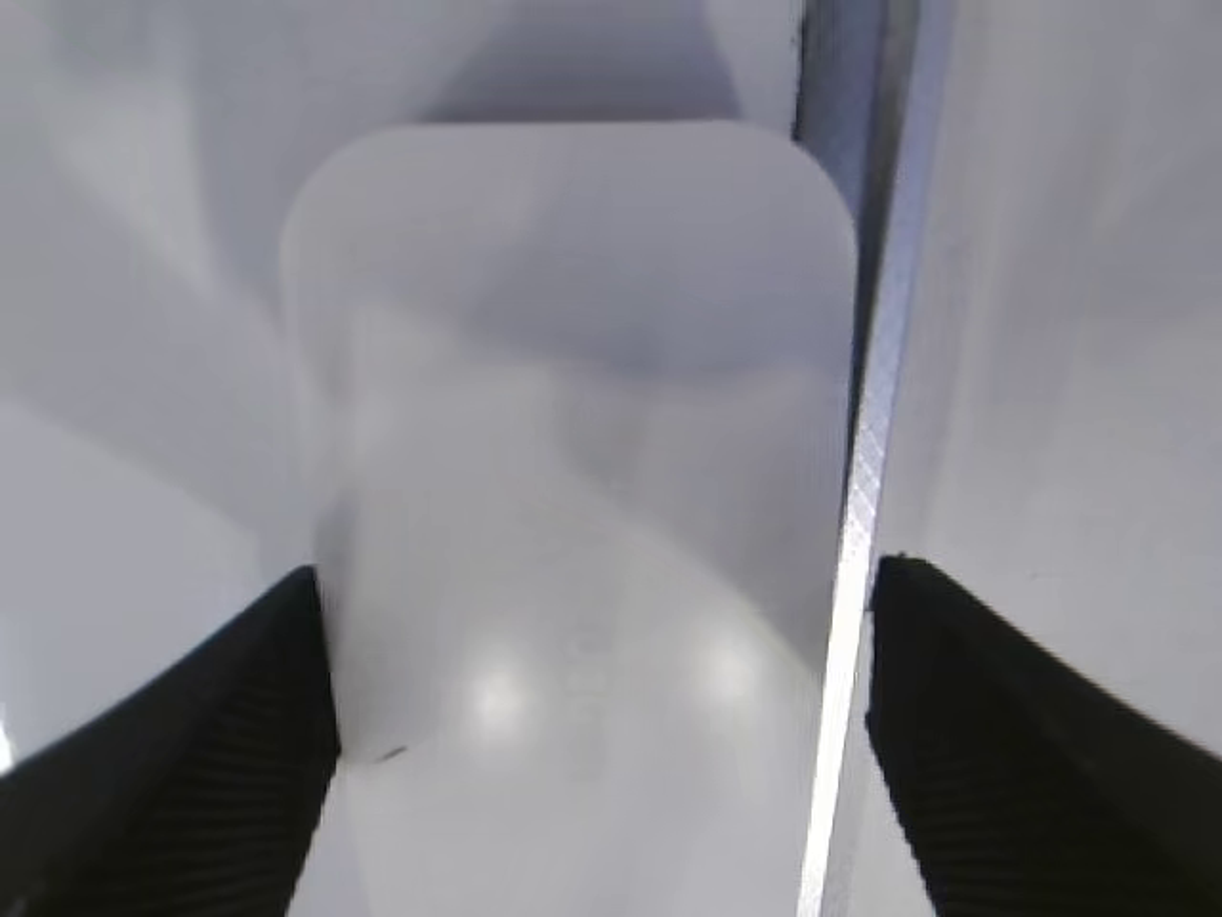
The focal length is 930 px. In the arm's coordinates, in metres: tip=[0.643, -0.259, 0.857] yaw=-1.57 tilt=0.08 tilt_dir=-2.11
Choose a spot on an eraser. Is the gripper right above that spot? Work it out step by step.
Eraser: at (575, 497)
Where the gripper would land: (606, 620)
Gap right in the picture ≈ -0.004 m
Gap up in the picture ≈ 0.021 m
Picture right, in the arm's axes = (cos(yaw), sin(yaw)) = (cos(-1.57), sin(-1.57)) = (0.001, -1.000)
Picture up, in the arm's axes = (-sin(yaw), cos(yaw)) = (1.000, 0.001)
Move = gap right * picture right + gap up * picture up = -0.004 * (0.001, -1.000) + 0.021 * (1.000, 0.001) = (0.021, 0.004) m
Target = tip + move = (0.643, -0.259) + (0.021, 0.004) = (0.664, -0.255) m
Length of the move = sqrt(0.021^2 + 0.004^2) = 0.021 m
Lined up (within 0.02 m)? 0.021 >= 0.02, so no
